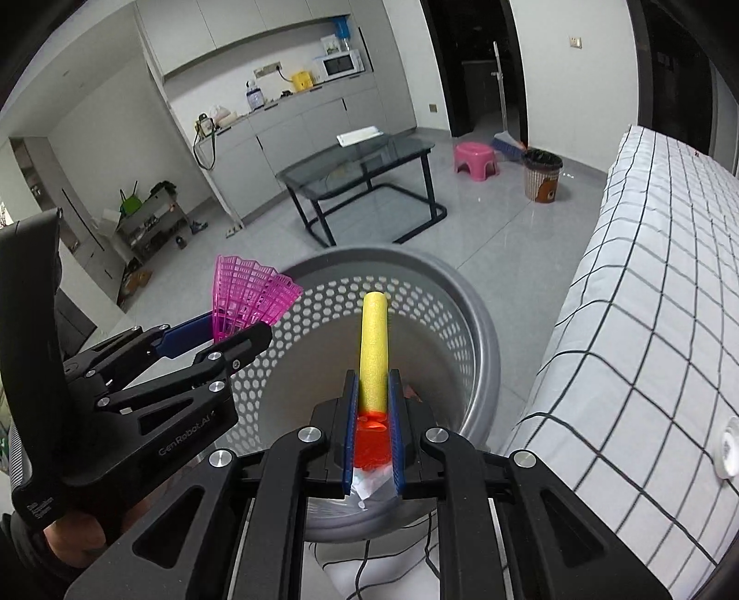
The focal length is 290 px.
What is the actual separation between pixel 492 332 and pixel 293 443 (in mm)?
152

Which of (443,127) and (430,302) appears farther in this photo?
(443,127)

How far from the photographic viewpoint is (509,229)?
1305 mm

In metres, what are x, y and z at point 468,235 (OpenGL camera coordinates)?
(0.488, 0.402, -1.345)

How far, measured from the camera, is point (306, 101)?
1776mm

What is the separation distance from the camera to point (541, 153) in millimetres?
1305

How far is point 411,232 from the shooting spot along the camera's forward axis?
4.708ft

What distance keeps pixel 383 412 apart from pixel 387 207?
5.622ft

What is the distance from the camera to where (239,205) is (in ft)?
6.513

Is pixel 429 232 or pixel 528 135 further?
pixel 528 135

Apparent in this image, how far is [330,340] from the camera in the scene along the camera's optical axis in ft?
1.167

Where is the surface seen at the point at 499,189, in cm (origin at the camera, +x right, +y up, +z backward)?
(81.3, 79.6, -154.6)

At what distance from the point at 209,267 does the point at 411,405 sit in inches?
86.10

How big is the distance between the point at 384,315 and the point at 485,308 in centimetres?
9.2

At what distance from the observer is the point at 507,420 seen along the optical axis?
786mm

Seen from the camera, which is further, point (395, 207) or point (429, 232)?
point (395, 207)

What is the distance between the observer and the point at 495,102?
7.575 ft

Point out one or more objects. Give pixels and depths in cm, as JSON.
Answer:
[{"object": "shuttlecock", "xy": [249, 295], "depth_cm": 15.6}, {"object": "basket", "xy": [480, 314], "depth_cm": 18.8}, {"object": "yellow foam dart", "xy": [374, 336], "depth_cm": 13.3}]
